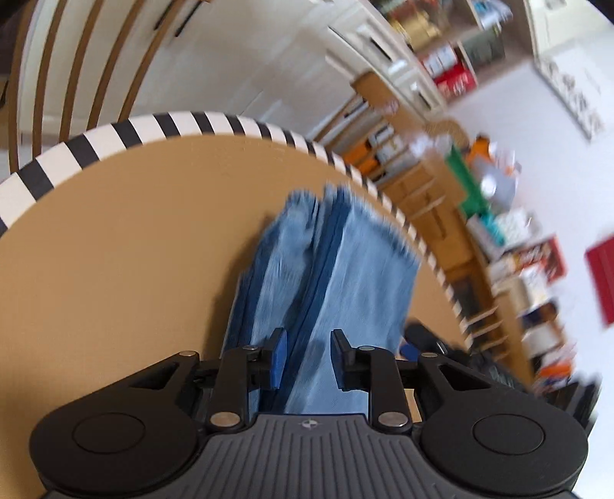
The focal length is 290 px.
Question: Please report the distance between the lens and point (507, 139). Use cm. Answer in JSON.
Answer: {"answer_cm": 100.6}

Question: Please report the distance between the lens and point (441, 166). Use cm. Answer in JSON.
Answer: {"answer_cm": 64.5}

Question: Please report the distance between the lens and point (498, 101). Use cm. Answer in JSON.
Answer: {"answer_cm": 100.9}

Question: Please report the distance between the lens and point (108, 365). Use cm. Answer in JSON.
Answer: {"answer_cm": 10.7}

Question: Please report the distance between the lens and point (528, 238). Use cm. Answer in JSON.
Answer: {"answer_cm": 82.8}

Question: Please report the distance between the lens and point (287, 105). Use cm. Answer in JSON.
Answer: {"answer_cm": 92.7}

